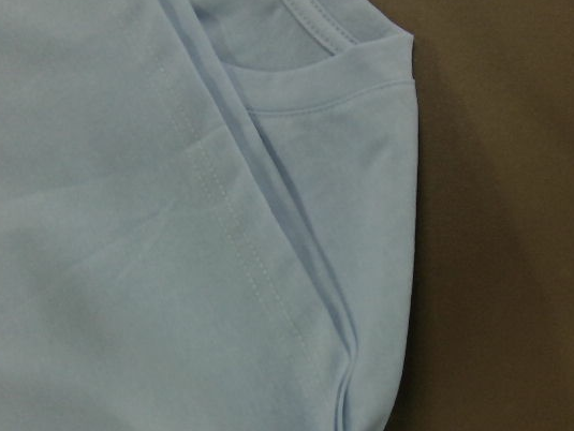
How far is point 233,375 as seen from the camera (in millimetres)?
195

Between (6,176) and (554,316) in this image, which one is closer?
(554,316)

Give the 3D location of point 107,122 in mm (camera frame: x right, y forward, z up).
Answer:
(-78, 217, 40)

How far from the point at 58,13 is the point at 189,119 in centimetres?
8.0

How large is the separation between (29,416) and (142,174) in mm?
118

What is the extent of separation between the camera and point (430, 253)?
184 millimetres

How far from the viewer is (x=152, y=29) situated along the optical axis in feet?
0.698

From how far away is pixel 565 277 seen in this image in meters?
0.173

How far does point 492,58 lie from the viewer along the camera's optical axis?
0.593 ft

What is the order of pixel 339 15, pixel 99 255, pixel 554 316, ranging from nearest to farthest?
1. pixel 554 316
2. pixel 339 15
3. pixel 99 255

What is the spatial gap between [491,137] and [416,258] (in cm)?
5.2

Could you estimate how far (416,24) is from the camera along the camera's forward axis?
18.8cm

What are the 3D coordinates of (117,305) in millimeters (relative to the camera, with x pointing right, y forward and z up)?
(-72, 212, -38)

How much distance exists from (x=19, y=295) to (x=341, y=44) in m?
0.177

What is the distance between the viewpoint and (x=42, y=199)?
8.79 inches

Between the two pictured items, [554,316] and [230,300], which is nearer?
[554,316]

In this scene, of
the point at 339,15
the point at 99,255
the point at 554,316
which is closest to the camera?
the point at 554,316

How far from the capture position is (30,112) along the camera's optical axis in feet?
0.742

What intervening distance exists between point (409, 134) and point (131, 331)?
0.139 m

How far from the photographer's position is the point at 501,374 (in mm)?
177

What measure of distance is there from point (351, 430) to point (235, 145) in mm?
115

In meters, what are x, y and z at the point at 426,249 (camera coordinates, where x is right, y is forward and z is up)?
(0.052, 0.184, -0.013)

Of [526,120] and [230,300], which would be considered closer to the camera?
[526,120]
